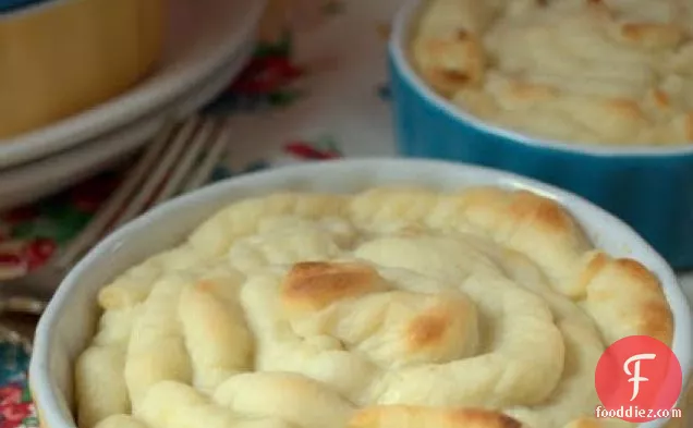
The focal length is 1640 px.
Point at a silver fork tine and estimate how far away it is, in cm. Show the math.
Location: (155, 180)
Endpoints: (55, 265), (222, 123)
Apparent size = sqrt((222 - 55)^2 + (265 - 123)^2) = 219 px
Actual size: about 4.6 cm
Depth = focal length * actual size / apparent size = 1640 * 4.6 / 219 = 34.4 cm
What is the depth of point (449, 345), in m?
0.252
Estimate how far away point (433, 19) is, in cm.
36.4
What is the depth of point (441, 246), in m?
0.280
